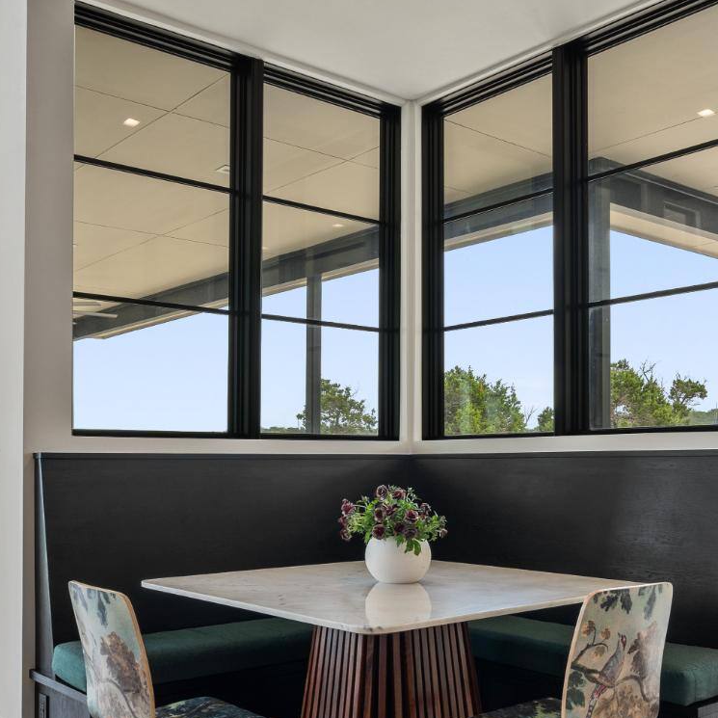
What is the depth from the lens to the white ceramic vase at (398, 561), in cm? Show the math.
Edges: (364, 560), (431, 560)
True size parallel to the image plane ≈ 20.9 cm
Size in pixels = 431 - 364 = 67 px
Focal length ≈ 920 px
Depth = focal length · true size / size in pixels = 920 · 20.9 / 67 = 287.0 cm
